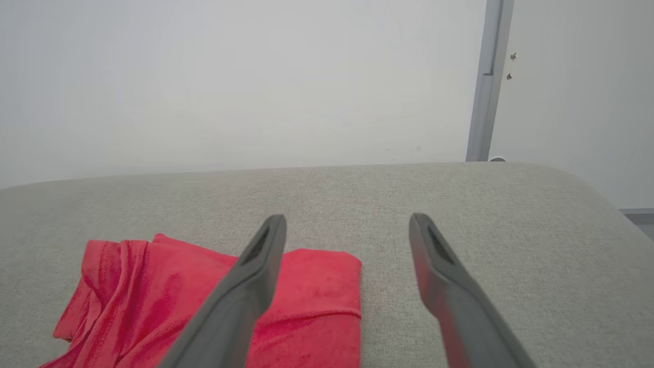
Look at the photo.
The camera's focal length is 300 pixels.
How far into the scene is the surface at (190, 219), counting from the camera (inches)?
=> 15.3
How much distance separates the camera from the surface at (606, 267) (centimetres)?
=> 26.9
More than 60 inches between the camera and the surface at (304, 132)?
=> Nope.
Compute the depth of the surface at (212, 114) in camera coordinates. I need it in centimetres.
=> 63.8
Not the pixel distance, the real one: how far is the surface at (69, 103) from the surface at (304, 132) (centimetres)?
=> 50.3
